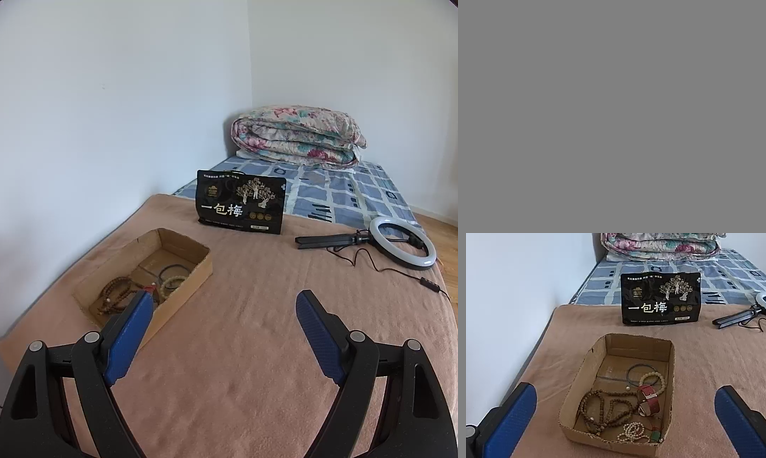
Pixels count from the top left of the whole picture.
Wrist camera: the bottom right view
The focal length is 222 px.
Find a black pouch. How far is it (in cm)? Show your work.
Pixel: (660, 303)
Endpoints: (620, 299), (701, 296)
Apparent size = sqrt((701 - 620)**2 + (299 - 296)**2) = 81 px
Actual size ~ 23.8 cm
Depth = focal length * actual size / apparent size = 222 * 23.8 / 81 = 65.2 cm
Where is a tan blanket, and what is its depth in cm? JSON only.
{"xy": [694, 456], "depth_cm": 30.8}
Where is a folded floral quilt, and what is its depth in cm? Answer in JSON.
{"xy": [660, 235], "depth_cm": 120.8}
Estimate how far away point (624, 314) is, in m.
0.638
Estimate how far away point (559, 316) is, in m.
0.702
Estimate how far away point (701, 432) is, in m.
0.345
